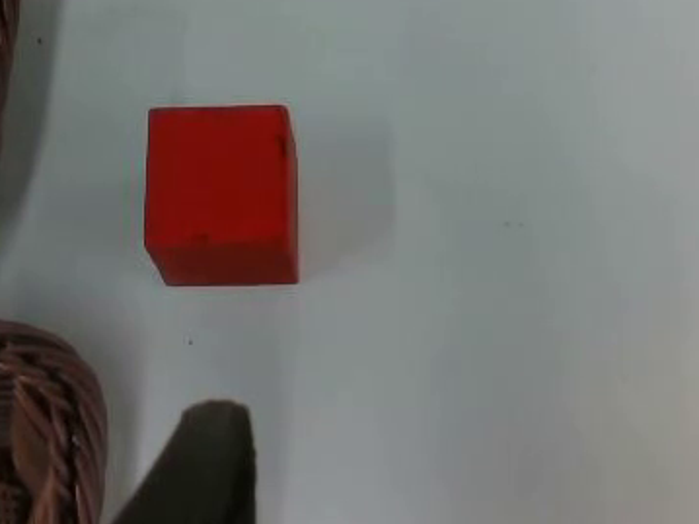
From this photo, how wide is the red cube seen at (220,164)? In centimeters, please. Close to 4.9 cm.
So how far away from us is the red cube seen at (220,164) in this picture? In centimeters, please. It's about 39.5 cm away.
